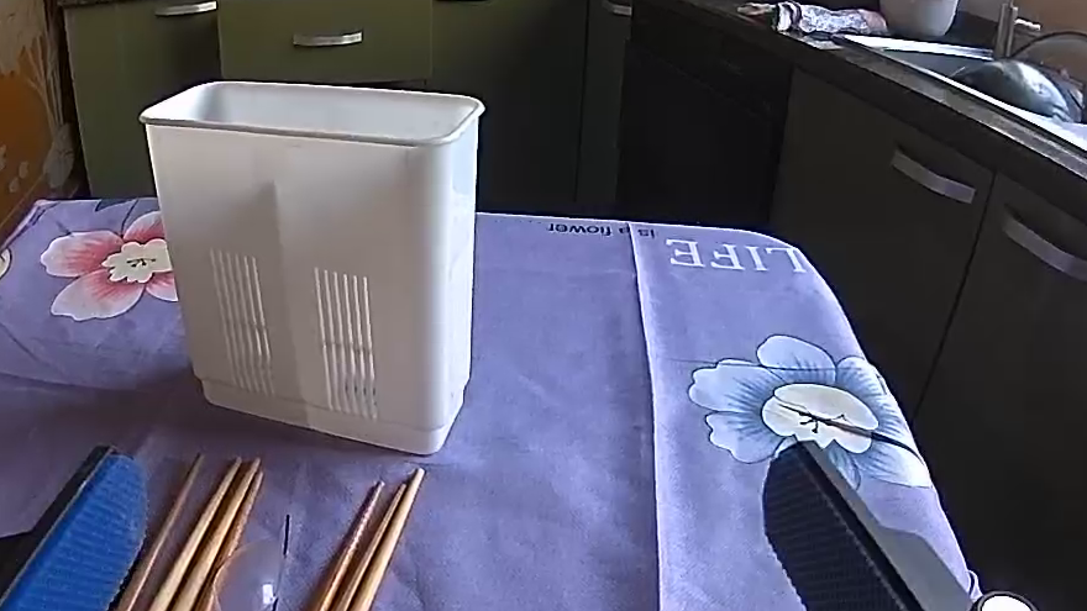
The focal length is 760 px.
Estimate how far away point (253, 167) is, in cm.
29.8
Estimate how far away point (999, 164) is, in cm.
59.0
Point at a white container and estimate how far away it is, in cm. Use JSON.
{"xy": [316, 210], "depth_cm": 29.8}
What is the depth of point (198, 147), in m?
0.303
